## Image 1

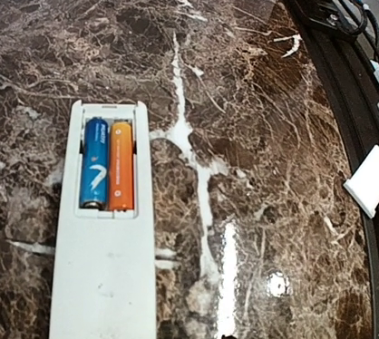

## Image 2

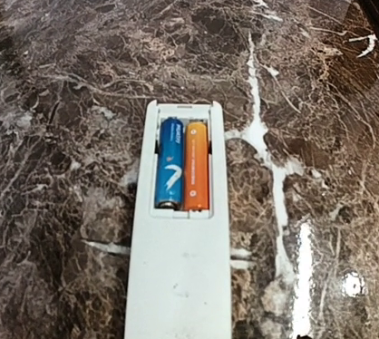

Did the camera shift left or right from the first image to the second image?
left
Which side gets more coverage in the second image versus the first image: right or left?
left
